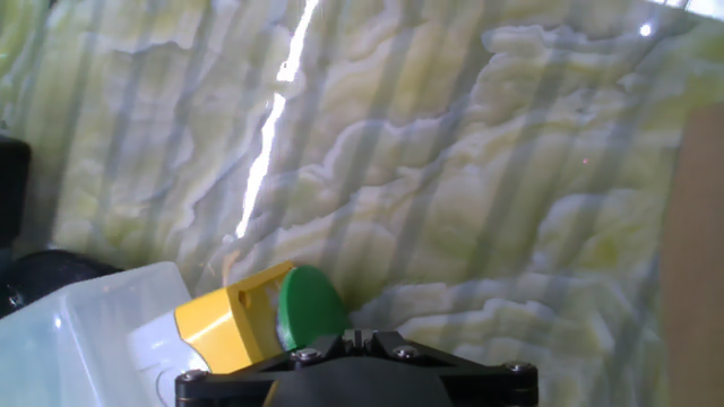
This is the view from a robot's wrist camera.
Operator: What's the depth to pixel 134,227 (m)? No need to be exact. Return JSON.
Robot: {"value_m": 0.34}
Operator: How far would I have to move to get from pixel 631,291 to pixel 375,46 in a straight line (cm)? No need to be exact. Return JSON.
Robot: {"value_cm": 18}
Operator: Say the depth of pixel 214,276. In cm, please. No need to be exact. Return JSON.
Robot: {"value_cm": 32}
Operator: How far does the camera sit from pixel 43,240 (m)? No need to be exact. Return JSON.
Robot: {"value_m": 0.36}
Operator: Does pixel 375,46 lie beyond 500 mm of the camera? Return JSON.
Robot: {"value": false}
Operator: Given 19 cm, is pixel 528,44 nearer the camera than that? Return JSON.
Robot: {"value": false}
